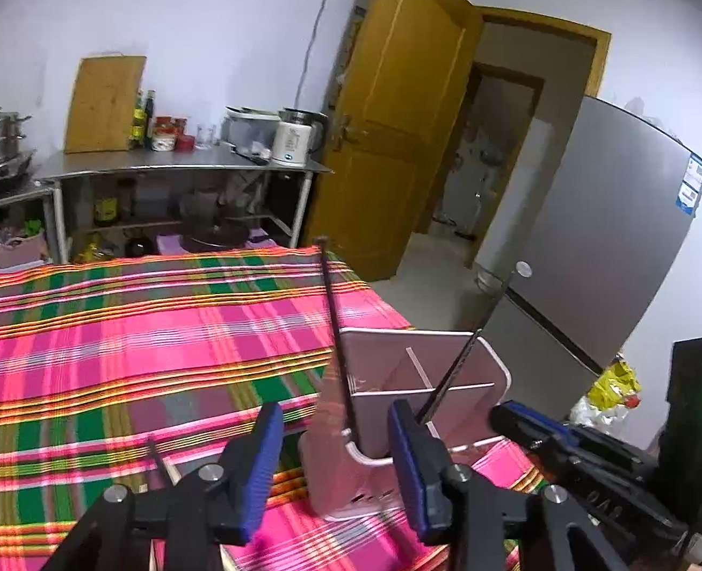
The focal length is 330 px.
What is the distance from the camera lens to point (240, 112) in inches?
48.20

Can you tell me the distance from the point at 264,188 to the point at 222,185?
22.7cm

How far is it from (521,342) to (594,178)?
0.62 metres

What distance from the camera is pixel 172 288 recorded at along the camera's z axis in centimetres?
43.7

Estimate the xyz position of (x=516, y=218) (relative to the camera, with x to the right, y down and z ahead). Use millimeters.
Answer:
(1453, -617, 2612)

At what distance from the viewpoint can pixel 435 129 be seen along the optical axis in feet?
5.77

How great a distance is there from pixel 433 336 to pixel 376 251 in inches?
70.18

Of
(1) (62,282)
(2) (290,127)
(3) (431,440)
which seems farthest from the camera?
(2) (290,127)

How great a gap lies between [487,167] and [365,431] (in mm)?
4129

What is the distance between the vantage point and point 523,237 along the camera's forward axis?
2586 mm

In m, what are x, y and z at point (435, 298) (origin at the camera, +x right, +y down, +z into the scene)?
(0.597, 0.081, 2.277)

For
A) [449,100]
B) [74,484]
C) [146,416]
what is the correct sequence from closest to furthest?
[74,484] → [146,416] → [449,100]

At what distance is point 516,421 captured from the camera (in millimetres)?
170

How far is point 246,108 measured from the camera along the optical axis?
4.155 ft

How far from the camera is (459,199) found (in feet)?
12.04

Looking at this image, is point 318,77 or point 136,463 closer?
point 136,463

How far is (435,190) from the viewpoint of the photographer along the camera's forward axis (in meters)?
3.29

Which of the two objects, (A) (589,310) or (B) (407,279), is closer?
(A) (589,310)

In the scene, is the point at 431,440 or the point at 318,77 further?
the point at 318,77

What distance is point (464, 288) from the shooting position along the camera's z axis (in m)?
2.60

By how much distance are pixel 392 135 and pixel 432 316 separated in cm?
110.9

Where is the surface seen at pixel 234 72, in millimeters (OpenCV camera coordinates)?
(-522, -1024, 1259)

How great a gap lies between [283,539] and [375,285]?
1.96m
